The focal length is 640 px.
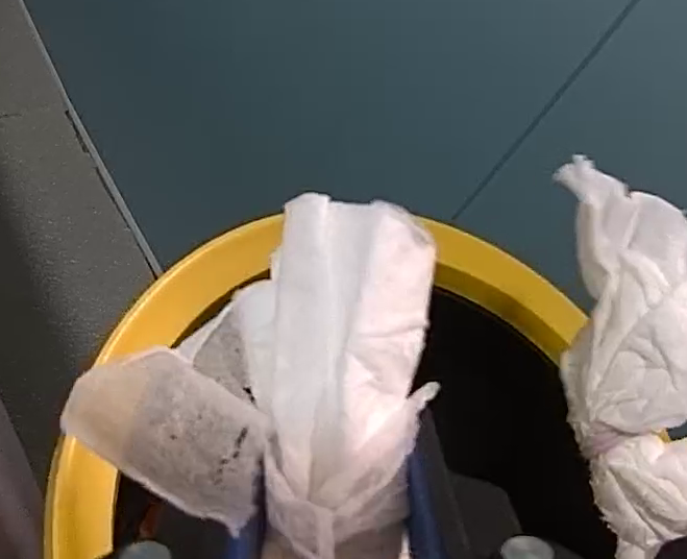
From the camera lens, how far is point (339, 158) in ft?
1.734

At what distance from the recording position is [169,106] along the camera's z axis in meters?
0.713

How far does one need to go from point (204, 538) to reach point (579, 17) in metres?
0.359

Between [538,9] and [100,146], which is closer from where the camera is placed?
[538,9]

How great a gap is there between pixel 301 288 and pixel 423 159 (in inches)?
14.35

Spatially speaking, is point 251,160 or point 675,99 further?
point 251,160

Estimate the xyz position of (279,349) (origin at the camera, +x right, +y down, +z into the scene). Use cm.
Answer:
(-1.1, 1.2, 11.0)

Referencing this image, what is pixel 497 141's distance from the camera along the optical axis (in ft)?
1.347

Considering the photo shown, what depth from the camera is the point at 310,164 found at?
0.557 m

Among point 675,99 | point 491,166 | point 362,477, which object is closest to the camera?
point 362,477

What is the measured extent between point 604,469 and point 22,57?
1.096m

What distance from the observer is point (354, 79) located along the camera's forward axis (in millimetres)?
490

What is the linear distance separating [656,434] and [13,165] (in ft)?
2.993

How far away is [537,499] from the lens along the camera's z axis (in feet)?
1.040

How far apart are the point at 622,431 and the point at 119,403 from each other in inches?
4.97

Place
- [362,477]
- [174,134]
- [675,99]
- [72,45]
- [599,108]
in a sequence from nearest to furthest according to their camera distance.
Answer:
[362,477], [675,99], [599,108], [174,134], [72,45]

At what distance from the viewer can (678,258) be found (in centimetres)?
15.7

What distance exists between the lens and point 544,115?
0.379 metres

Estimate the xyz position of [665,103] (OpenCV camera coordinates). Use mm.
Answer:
(181, -98, 318)

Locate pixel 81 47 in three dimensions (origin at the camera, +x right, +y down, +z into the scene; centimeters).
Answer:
(-39.2, -34.8, 86.1)

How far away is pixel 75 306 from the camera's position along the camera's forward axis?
771mm

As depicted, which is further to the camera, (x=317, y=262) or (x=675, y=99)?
(x=675, y=99)

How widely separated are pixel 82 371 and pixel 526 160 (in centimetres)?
58.2
